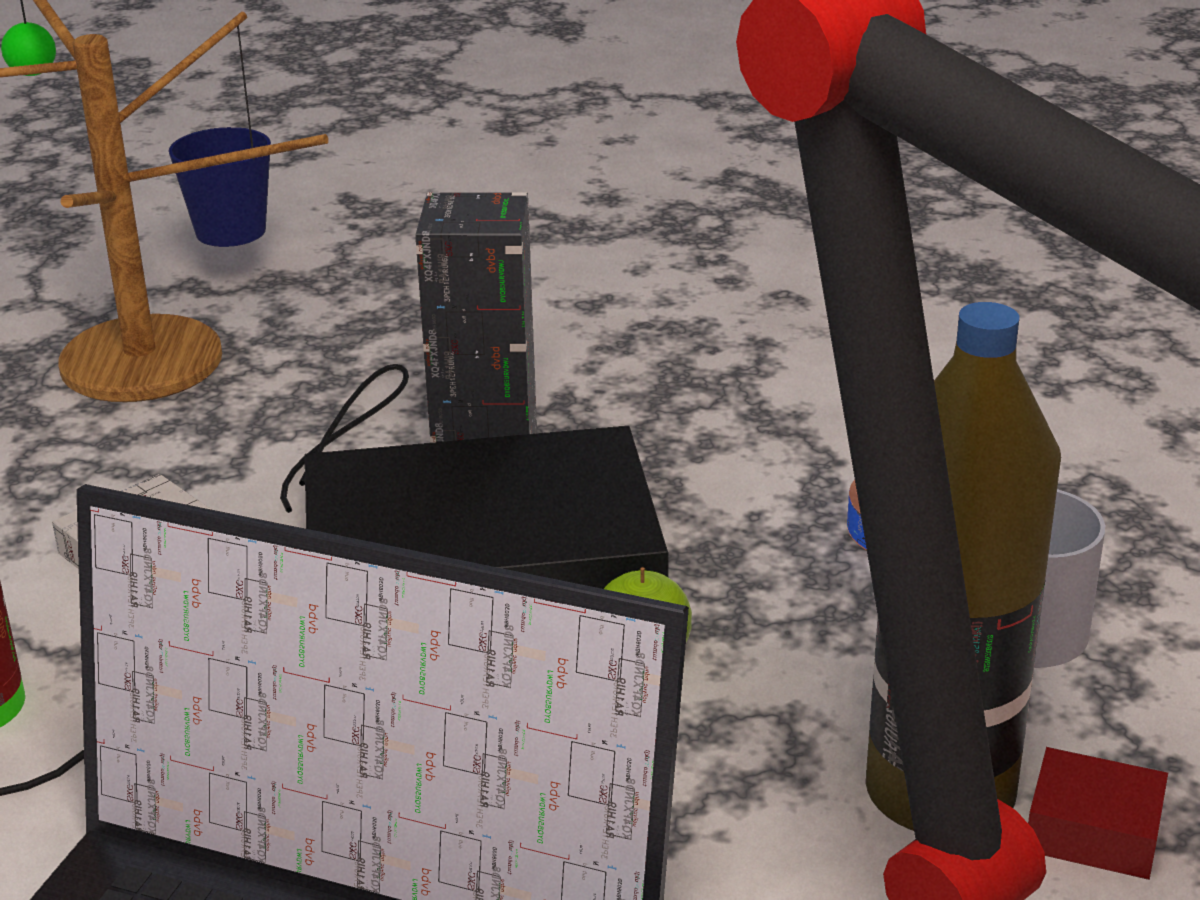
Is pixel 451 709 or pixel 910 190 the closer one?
pixel 451 709

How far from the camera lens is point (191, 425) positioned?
4.890 feet

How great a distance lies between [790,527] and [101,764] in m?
0.519

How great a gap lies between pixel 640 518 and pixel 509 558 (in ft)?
0.321

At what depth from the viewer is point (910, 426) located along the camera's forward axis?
0.833m

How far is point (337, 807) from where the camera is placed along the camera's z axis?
40.18 inches

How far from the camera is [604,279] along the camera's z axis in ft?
5.561

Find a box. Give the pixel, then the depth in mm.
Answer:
(499, 502), 1313 mm

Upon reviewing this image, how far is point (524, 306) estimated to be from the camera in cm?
134.7

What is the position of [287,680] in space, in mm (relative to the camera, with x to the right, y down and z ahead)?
(-165, 121, 1007)

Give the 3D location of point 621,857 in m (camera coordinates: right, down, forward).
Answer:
(0.011, 0.206, 0.968)

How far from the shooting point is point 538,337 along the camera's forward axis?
1.605 meters

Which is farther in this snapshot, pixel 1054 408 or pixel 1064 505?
pixel 1054 408

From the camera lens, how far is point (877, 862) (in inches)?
42.18

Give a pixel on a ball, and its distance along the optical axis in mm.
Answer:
(28, 46), 1534 mm

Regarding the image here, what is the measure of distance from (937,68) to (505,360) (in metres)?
0.648

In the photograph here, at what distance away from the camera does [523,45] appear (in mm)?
2210

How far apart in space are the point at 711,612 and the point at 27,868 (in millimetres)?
460

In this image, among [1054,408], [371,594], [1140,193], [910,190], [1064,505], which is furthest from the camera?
[910,190]
